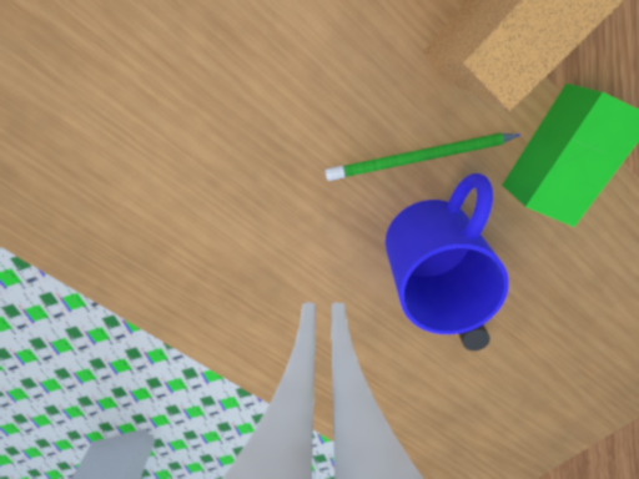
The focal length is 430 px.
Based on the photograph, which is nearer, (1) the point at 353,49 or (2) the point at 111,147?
(1) the point at 353,49

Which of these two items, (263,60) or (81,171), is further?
(81,171)

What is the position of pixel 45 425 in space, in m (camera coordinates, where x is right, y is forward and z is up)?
(-1.096, 1.717, -0.747)

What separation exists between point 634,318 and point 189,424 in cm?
167.9

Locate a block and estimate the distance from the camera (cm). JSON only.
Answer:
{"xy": [573, 154], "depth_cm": 27.8}

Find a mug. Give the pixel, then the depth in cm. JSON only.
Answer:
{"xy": [447, 276], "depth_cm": 36.1}

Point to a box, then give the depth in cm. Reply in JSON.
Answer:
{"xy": [512, 44], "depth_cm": 20.3}

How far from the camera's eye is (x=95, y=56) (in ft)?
0.972

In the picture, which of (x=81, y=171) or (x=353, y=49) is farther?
(x=81, y=171)

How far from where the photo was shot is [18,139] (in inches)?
12.70

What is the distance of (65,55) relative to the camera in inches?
11.66

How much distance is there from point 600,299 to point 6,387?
77.27 inches

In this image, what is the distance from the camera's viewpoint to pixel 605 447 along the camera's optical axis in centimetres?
47.0

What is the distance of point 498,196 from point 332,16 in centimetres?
18.3

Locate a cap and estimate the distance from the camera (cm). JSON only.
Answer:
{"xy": [476, 338], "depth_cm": 37.8}

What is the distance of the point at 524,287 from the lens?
14.87 inches

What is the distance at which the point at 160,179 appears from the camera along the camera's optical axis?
1.101ft

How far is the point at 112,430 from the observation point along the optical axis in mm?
1726

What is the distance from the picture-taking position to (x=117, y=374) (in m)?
1.590

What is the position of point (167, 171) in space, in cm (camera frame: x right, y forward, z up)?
(-11.8, 33.3, 5.3)

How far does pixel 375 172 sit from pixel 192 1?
17.1cm

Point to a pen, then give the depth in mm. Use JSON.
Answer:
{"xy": [419, 155], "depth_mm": 316}
